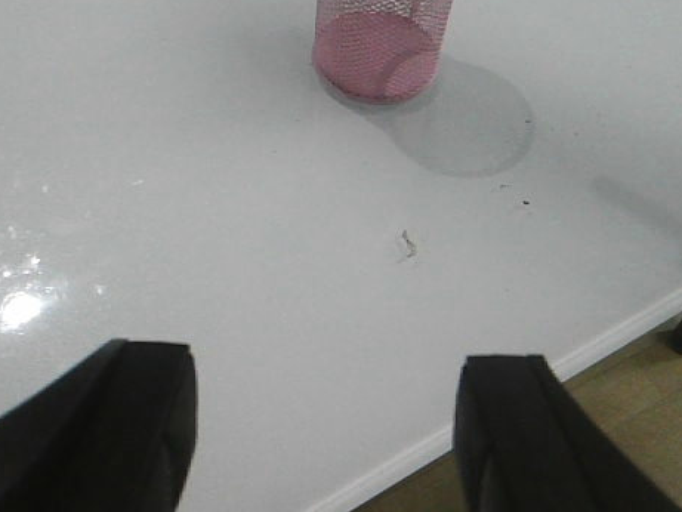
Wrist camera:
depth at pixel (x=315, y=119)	43.7 cm
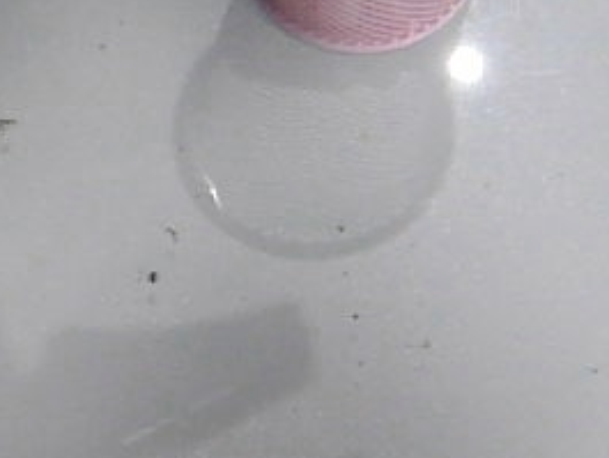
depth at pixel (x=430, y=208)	36.9 cm
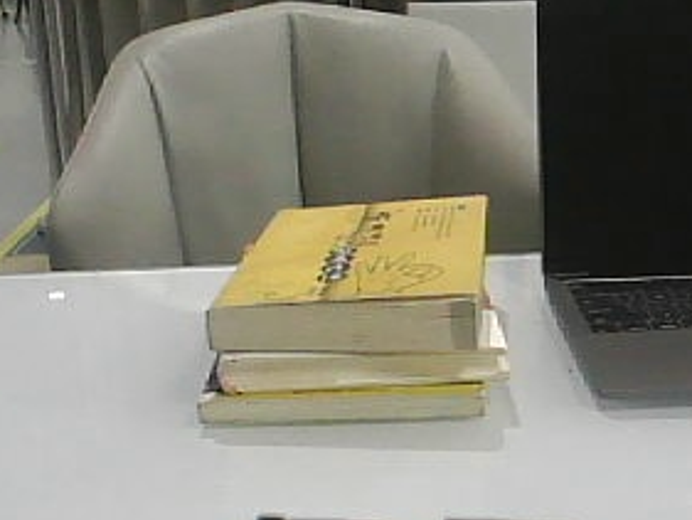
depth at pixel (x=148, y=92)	115.3 cm
